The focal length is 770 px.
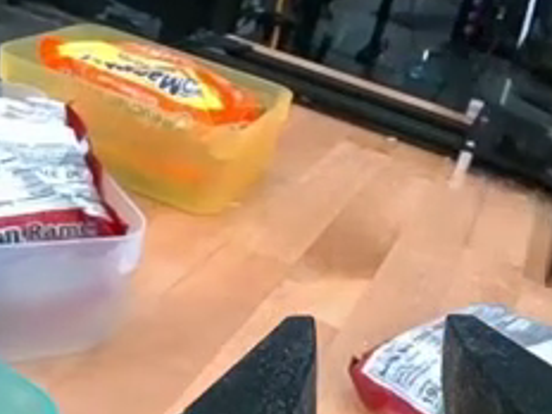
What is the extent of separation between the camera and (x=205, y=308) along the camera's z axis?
1.401ft

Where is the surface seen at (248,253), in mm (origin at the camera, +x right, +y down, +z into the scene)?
(-17, 30, 493)

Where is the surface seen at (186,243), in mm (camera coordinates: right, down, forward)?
(-55, 23, 485)

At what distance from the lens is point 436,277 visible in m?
0.522

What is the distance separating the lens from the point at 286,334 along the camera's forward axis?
9.9 centimetres

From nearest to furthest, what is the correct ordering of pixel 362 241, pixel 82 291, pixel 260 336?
pixel 82 291, pixel 260 336, pixel 362 241

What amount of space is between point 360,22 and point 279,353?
356.6cm

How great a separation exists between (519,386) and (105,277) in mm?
300

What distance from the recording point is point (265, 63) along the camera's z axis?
0.853 metres

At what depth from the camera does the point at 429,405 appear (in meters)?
0.344

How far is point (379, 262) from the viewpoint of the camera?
521mm

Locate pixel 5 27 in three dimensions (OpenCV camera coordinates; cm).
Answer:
(-116.3, -77.6, 336.5)

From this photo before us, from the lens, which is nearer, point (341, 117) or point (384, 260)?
point (384, 260)

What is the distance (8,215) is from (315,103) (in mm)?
496

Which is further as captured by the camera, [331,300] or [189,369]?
[331,300]

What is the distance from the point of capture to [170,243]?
0.480 m

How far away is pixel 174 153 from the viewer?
50.2 cm

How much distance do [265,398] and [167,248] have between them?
15.89 inches

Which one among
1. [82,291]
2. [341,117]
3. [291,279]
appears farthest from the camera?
[341,117]

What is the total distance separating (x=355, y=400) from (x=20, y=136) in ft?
0.689

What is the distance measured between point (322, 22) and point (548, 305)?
3156 millimetres

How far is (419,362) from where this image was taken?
36.6cm

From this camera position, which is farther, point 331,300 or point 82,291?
point 331,300
